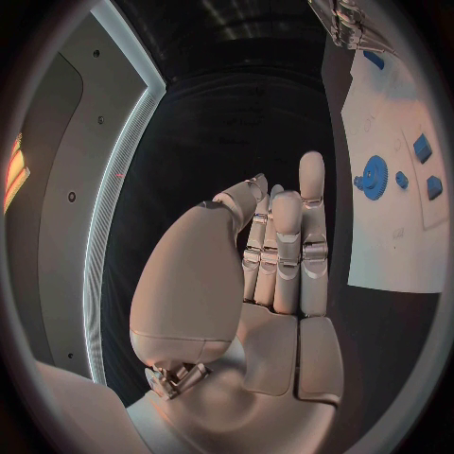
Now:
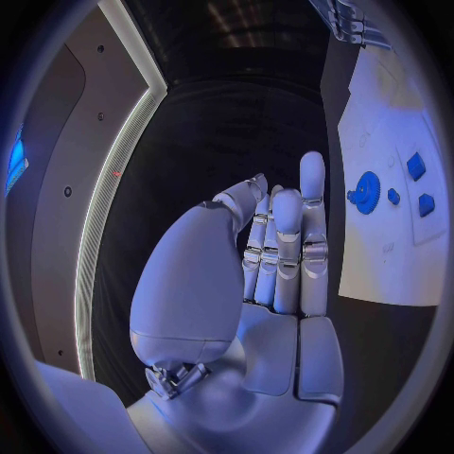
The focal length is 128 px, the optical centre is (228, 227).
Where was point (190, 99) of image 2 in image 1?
[189, 95]
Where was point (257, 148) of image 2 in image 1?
[260, 138]
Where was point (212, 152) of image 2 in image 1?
[214, 146]
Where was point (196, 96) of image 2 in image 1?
[195, 91]
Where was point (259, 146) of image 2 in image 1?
[262, 136]
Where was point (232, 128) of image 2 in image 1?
[233, 120]
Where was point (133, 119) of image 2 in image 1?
[133, 120]
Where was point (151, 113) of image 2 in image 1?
[151, 112]
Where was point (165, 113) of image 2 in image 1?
[164, 111]
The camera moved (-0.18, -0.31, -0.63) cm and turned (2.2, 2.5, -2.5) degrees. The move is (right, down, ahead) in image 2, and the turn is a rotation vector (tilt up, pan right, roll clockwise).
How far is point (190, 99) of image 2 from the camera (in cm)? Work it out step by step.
Same point in image 1: (189, 95)
Lens distortion: too large to triangulate
Estimated depth: about 94.0 cm
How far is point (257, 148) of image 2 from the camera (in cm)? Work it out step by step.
Same point in image 1: (260, 138)
Lens distortion: too large to triangulate
Estimated depth: about 66.9 cm
